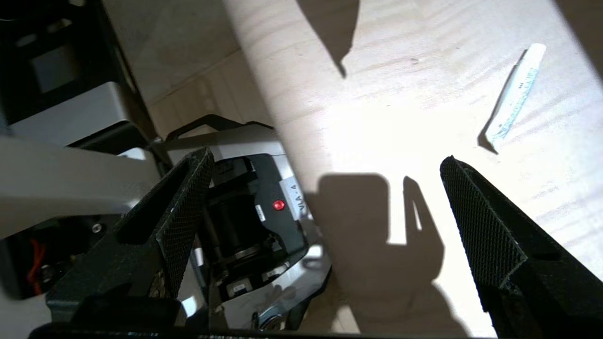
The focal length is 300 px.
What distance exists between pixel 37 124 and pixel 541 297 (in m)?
0.468

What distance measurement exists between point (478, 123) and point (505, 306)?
154 mm

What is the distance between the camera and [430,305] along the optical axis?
0.197m

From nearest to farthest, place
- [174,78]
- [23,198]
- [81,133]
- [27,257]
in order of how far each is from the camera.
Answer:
[23,198] → [27,257] → [81,133] → [174,78]

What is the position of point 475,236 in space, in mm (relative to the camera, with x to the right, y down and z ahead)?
(55, 21, 95)

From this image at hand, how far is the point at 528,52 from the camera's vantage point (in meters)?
0.196

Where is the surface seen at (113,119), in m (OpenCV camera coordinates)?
(-0.216, -0.057, 0.344)

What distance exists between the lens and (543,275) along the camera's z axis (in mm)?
68

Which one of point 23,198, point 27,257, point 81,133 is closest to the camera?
point 23,198

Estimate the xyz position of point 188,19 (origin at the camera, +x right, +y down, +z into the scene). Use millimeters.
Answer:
(-428, -562, 1133)

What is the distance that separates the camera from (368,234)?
208 mm

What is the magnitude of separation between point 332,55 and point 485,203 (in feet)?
0.539

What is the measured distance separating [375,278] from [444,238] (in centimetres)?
5.3

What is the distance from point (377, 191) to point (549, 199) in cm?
10.8

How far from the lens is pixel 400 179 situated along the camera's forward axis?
0.207 m

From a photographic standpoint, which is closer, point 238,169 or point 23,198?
point 23,198

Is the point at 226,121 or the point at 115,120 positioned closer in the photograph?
the point at 115,120

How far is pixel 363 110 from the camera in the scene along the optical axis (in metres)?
0.214

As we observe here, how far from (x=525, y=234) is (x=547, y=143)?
15.8 cm

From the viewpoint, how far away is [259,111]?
41.62 inches

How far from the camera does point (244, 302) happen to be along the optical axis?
2.411 feet

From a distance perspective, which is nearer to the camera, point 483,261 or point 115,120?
point 483,261

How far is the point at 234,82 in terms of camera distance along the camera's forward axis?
1.079 meters
